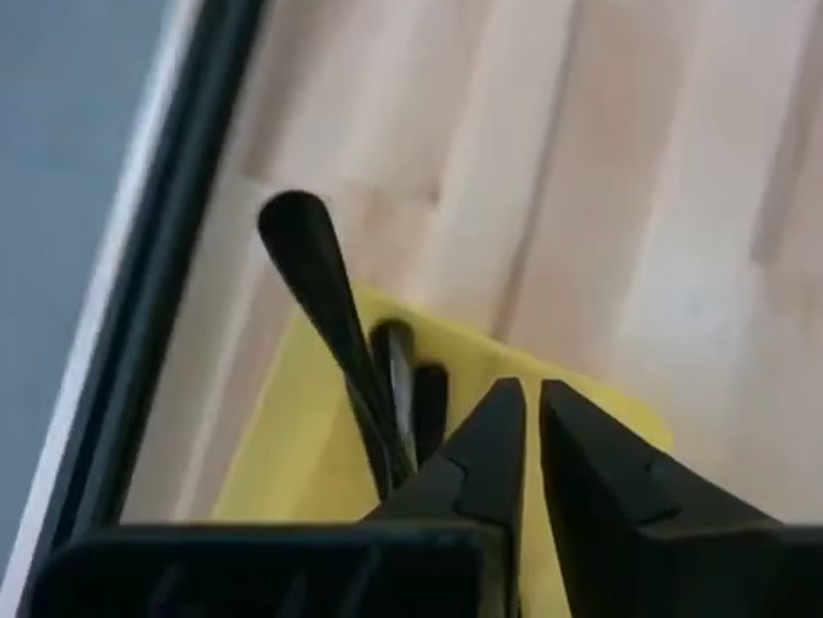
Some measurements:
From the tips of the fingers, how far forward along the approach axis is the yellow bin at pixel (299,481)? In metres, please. about 0.106 metres
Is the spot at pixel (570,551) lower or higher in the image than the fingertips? lower
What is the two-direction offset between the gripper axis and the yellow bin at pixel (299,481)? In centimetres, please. left 8.7 centimetres, down 9.9 centimetres
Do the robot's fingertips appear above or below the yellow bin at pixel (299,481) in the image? above
